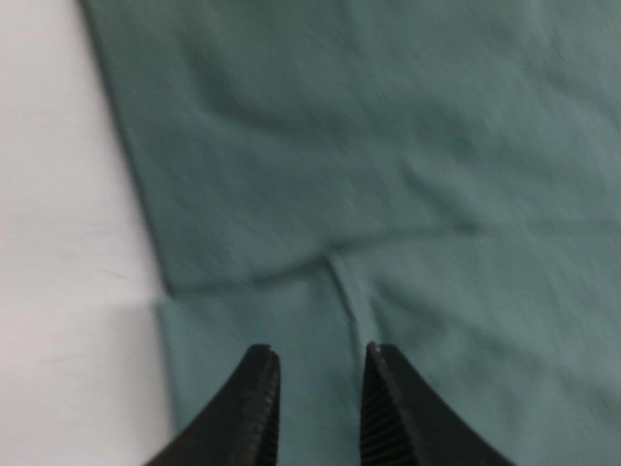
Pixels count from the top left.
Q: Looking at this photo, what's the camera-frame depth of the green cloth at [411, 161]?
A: Around 182 mm.
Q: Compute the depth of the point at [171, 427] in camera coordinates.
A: About 182 mm from the camera.
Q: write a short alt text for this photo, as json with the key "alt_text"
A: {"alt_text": "green fabric lying on a pale surface, with two dark gripper fingers at the bottom edge"}
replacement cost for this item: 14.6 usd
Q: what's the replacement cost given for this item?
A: the replacement cost is 14.6 usd.
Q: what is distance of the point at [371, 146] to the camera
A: It's about 181 mm away.
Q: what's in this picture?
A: it's a slightly blurry close-up of a dark green piece of fabric with seams or folds on a pale surface, with two black gripper fingertips poking in from the bottom.
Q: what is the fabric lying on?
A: the fabric is lying on a pale, whitish surface.
